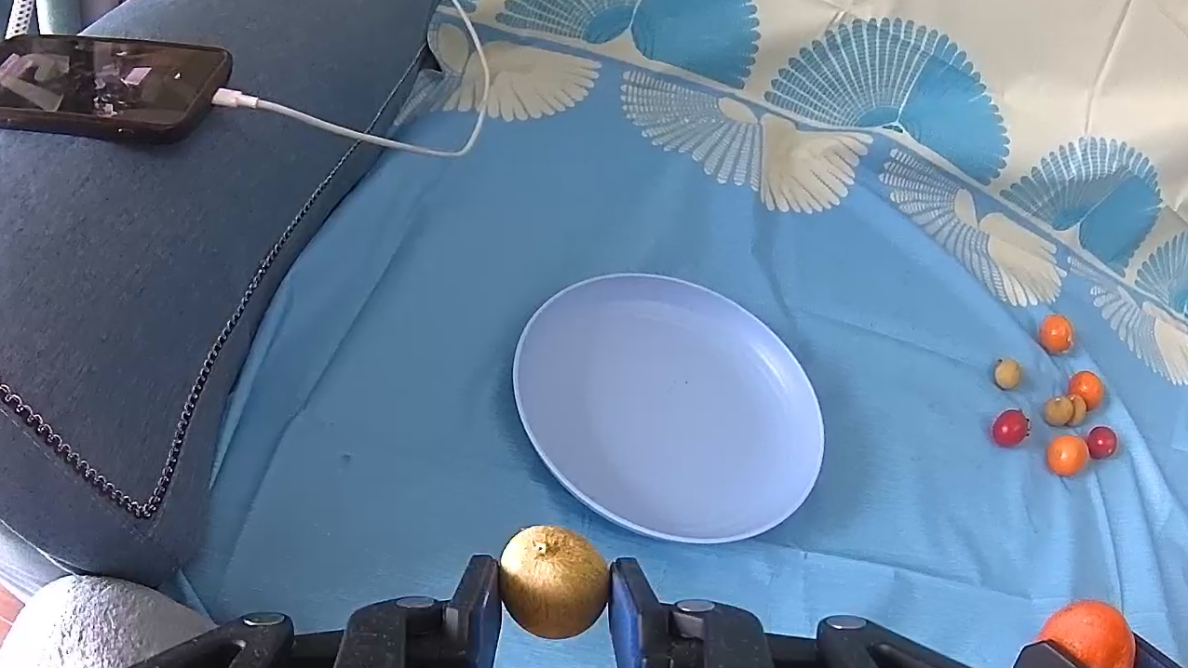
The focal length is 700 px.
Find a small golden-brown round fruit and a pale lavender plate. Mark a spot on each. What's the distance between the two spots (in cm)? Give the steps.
Small golden-brown round fruit: pixel (554, 581), depth: about 13.0 cm
Pale lavender plate: pixel (568, 398), depth: about 40.4 cm
Gap across the image: about 3.9 cm
Depth gap = 40.4 - 13.0 = 27.4 cm
Total distance = sqrt(gap across the image^2 + depth gap^2) = sqrt(3.9^2 + 27.4^2) = 27.7 cm
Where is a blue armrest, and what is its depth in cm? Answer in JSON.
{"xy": [65, 268], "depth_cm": 22.8}
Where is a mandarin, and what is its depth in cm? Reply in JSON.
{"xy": [1089, 635], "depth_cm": 14.6}
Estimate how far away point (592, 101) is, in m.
0.609
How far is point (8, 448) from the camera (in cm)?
19.7
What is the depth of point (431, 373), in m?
0.401
